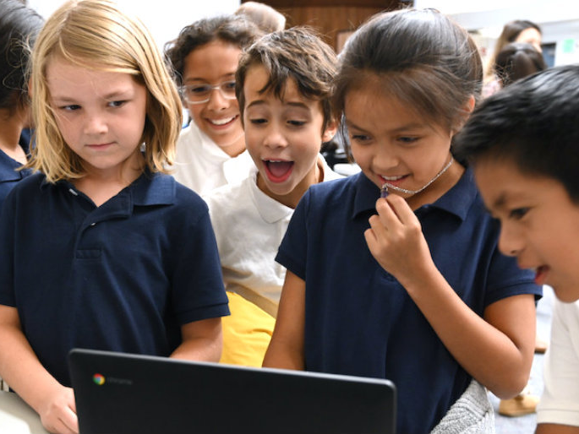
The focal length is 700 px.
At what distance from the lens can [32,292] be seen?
1154 millimetres

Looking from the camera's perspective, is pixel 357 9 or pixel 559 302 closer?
pixel 559 302

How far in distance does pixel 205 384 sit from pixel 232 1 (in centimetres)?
378

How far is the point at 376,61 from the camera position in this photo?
111 centimetres

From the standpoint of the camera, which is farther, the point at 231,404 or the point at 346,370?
the point at 346,370

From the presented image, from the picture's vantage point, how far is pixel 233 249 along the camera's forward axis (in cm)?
145

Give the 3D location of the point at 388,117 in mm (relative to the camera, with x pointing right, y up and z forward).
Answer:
(151, 152, 1077)

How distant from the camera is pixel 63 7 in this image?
1.23m

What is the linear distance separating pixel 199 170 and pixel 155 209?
0.77 m

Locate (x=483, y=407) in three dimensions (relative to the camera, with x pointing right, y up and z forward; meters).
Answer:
(0.30, -0.29, 1.08)

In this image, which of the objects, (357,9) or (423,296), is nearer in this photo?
(423,296)

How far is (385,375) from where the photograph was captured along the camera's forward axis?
108 centimetres

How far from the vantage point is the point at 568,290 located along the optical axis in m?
0.92

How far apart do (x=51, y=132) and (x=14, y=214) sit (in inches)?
6.1

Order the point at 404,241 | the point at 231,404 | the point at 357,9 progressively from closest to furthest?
the point at 231,404 < the point at 404,241 < the point at 357,9

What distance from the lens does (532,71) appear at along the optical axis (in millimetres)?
2924

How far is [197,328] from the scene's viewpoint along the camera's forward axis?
1.18 m

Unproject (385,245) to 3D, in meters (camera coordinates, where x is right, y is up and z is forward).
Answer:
(0.14, -0.04, 1.03)

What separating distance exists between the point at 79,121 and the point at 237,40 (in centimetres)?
78

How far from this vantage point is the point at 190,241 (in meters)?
1.18

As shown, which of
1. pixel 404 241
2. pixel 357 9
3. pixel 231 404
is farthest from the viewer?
pixel 357 9

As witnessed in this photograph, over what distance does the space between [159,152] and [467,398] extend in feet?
2.18

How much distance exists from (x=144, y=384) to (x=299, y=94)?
0.79m
